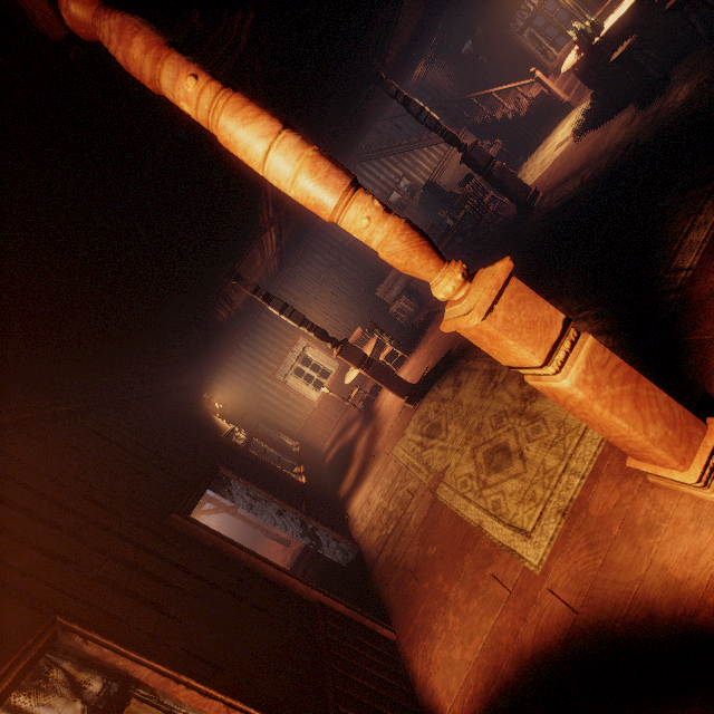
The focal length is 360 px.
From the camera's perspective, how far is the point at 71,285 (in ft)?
9.20

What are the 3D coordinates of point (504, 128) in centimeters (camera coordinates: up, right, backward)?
(645, 418, -1009)

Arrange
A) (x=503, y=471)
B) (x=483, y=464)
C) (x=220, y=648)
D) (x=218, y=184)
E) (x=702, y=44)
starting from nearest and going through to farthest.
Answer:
(x=220, y=648) < (x=503, y=471) < (x=483, y=464) < (x=218, y=184) < (x=702, y=44)

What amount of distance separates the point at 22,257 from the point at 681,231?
502 cm

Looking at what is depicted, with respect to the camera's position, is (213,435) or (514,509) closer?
(514,509)

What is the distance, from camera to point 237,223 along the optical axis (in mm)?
5176

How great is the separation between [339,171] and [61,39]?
137cm

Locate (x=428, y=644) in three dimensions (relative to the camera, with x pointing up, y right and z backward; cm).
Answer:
(-236, 59, -293)

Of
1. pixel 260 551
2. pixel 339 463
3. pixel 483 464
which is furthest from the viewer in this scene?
pixel 260 551

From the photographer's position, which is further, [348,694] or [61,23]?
[348,694]

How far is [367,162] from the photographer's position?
1020cm

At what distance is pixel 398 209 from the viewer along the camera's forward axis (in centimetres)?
1031

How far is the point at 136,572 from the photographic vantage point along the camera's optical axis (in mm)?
2277

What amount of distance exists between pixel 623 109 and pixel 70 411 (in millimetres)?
8926

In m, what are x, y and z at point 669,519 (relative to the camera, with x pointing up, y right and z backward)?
(-0.90, 1.74, -1.98)

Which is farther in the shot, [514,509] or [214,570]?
[514,509]

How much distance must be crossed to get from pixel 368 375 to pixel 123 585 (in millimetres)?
4459

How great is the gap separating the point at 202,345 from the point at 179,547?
5527mm

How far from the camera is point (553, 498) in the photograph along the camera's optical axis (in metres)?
2.68

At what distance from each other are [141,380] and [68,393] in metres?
1.80

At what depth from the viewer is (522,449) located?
3.27 metres

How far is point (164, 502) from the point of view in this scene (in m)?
3.22

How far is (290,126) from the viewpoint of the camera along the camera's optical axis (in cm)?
155
